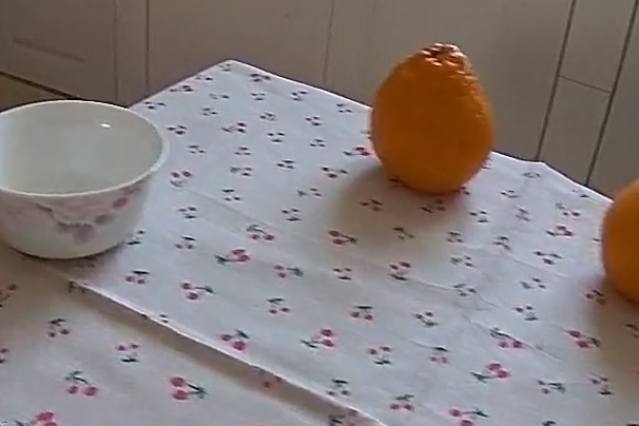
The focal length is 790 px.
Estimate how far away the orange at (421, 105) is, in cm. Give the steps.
True size ≈ 8.7 cm
Edge pixels: (399, 62), (462, 187)
Size in pixels = √((462 - 399)² + (187 - 62)²) = 140 px
Distance from the camera = focal length · true size / size in pixels = 790 · 8.7 / 140 = 49.1 cm
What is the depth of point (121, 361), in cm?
35.9
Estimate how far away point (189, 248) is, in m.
0.433
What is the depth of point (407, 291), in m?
0.419
